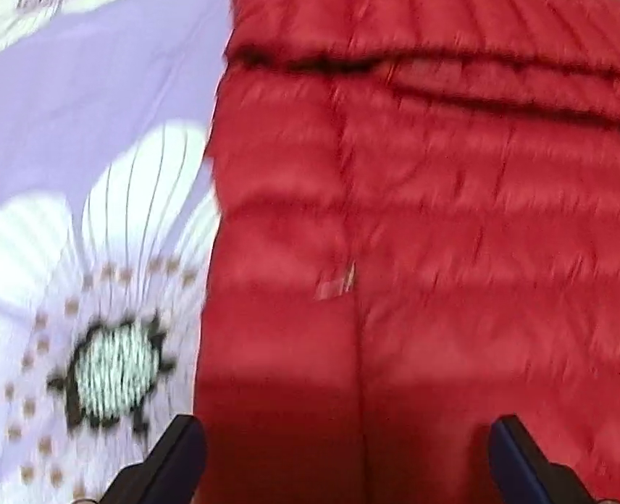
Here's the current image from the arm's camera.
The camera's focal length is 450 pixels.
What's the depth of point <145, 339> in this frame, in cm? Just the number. 15.9
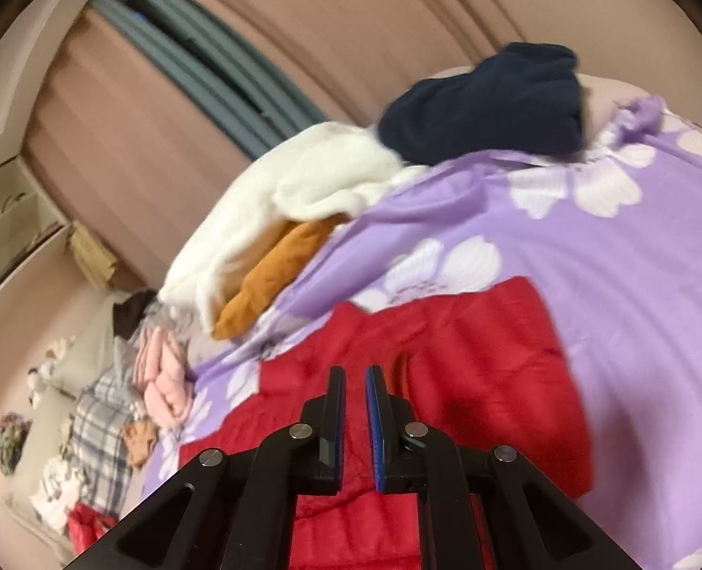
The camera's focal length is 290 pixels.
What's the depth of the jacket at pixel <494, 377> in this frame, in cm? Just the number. 14.6
